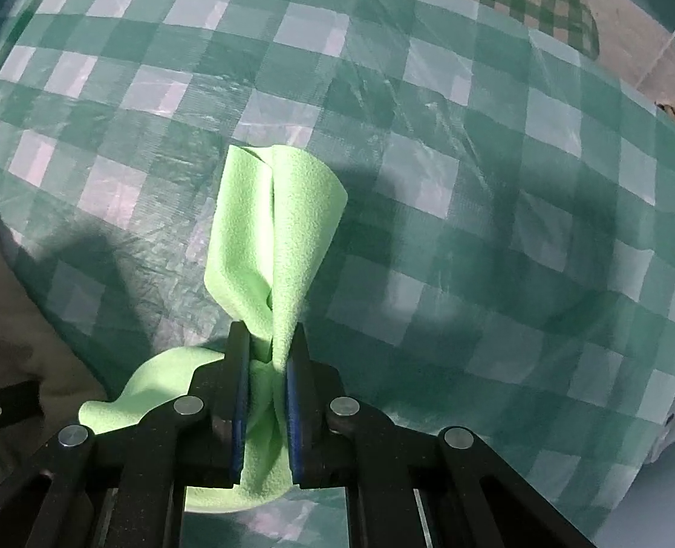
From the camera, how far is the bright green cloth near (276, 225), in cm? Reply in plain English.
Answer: In camera coordinates, the bright green cloth near (276, 225) has a depth of 10.7 cm.
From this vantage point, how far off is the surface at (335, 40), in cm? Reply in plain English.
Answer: The surface at (335, 40) sits 16.2 cm from the camera.
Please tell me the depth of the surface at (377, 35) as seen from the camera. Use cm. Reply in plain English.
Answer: The surface at (377, 35) lies at roughly 16.2 cm from the camera.
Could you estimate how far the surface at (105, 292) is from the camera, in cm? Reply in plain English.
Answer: The distance from the camera to the surface at (105, 292) is 15.9 cm.
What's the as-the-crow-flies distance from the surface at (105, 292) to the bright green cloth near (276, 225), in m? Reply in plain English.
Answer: The Euclidean distance from the surface at (105, 292) to the bright green cloth near (276, 225) measures 0.112 m.
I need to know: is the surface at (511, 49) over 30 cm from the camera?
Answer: no
